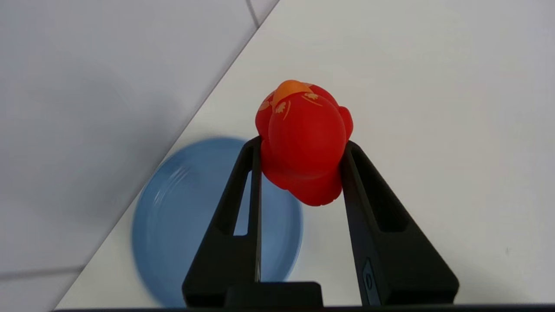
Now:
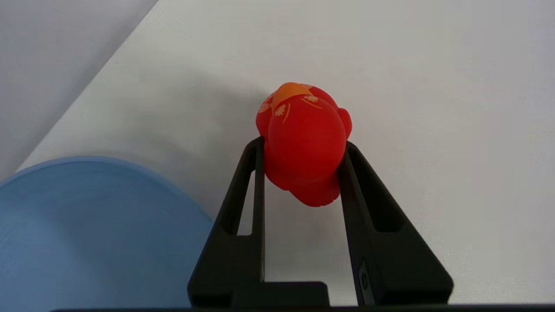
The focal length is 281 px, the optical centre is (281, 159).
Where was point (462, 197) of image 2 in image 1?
[384, 140]
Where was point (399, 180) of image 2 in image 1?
[356, 136]
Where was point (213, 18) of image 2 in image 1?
[260, 70]
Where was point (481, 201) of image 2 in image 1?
[393, 140]
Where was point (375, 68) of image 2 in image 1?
[342, 88]
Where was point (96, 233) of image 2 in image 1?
[214, 176]
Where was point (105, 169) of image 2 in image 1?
[219, 143]
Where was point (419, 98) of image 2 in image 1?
[363, 99]
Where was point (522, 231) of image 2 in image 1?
[410, 150]
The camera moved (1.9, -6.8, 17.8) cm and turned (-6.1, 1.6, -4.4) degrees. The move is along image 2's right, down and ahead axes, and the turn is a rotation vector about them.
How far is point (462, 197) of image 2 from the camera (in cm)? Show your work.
Match in image 1: (384, 140)
Lens distortion: small
With the camera's turn undone = (384, 140) rotated by (6.1, -1.6, 4.4) degrees = (379, 118)
Disparity in x = 379 - 462 = -83 px
Pixels from centre = 379 - 281 = 98 px
Depth = (focal length * move right - pixels from centre * move ahead) / disparity = (281 * 1.9 - 98 * 17.8) / (-83) = (533.9 - 1744.4) / (-83) = -1210.5 / (-83) = 14.6 cm
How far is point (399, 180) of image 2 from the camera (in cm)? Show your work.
Match in image 1: (356, 136)
Lens distortion: small
With the camera's turn undone = (356, 136) rotated by (6.1, -1.6, 4.4) degrees = (351, 111)
Disparity in y = 111 - 180 = -69 px
Pixels from centre = 111 - 159 = -48 px
Depth = (focal length * move down - pixels from centre * move ahead) / disparity = (281 * (-6.8) - (-48) * 17.8) / (-69) = (-1910.8 - (-854.4)) / (-69) = -1056.4 / (-69) = 15.3 cm
